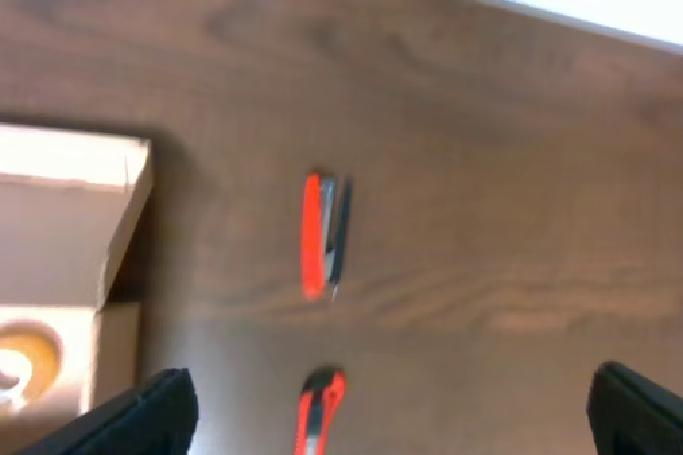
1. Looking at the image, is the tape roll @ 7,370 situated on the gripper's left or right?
left
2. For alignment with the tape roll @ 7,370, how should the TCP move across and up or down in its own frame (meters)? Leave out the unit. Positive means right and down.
-0.28, 0.15
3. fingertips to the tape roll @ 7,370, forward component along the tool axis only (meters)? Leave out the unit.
0.18
